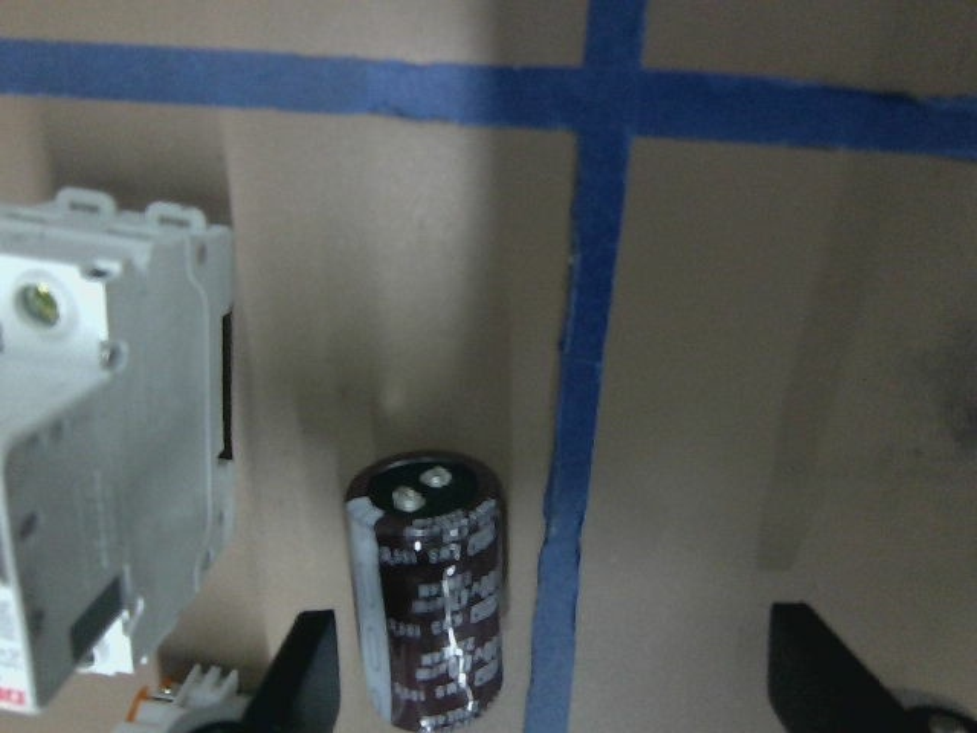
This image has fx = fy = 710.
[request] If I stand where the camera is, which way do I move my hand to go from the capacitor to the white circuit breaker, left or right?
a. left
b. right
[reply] a.
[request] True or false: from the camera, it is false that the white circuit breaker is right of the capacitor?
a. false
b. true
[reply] b.
